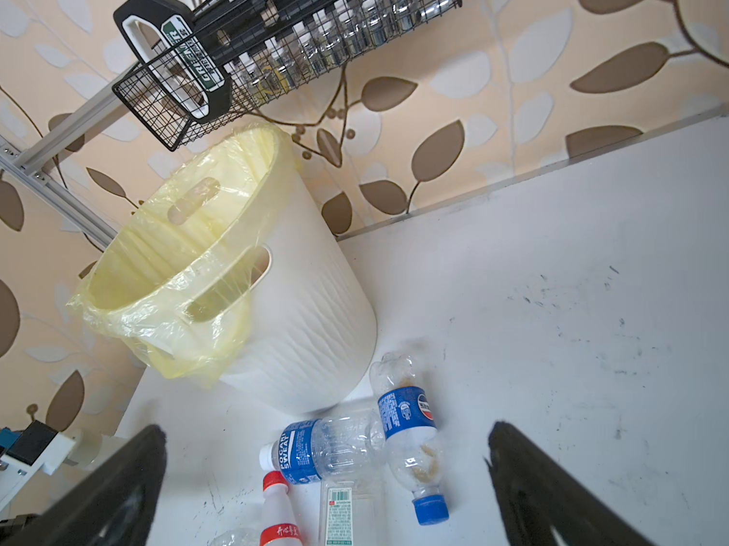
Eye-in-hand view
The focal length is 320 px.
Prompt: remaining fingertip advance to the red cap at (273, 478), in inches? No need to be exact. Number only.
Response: 7

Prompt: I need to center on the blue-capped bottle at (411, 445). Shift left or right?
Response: right

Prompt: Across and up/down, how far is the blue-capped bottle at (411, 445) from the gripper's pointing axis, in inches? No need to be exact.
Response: 3 to the right and 9 down

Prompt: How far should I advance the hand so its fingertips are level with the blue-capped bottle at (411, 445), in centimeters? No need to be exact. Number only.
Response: 16

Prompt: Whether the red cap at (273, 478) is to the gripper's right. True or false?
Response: false

